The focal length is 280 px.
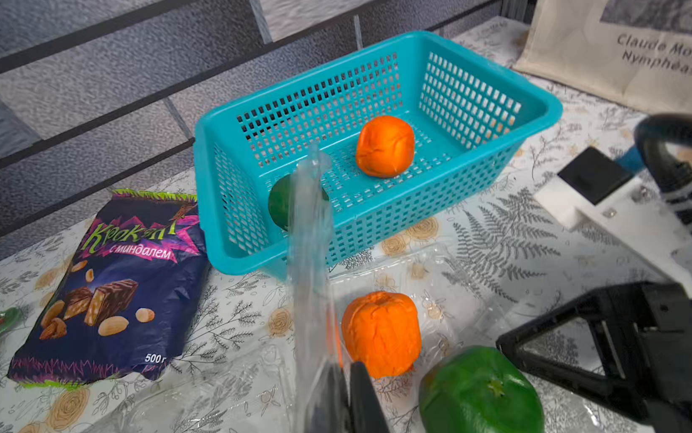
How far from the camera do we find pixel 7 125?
14.42 inches

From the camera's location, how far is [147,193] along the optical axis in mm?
388

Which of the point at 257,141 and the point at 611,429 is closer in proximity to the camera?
the point at 611,429

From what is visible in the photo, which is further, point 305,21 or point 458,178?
point 305,21

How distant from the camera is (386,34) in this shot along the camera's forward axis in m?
0.562

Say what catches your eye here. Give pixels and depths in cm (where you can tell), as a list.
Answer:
- tote [634, 28]: 36.9 cm
- bag [109, 294]: 28.1 cm
- lid [308, 234]

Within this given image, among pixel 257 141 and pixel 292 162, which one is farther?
pixel 292 162

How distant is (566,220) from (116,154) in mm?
579

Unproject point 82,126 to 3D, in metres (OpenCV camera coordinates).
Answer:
(-0.383, -0.122, 0.406)

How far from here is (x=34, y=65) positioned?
13.68 inches

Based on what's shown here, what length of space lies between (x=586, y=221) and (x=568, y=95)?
14.25 inches

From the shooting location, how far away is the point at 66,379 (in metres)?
0.271

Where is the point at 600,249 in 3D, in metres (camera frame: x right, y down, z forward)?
(0.254, 0.030, 0.286)

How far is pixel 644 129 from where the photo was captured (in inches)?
5.77

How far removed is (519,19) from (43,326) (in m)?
0.972

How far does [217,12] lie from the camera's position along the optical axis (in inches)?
16.16

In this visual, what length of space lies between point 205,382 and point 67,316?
15.0cm

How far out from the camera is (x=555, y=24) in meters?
0.438
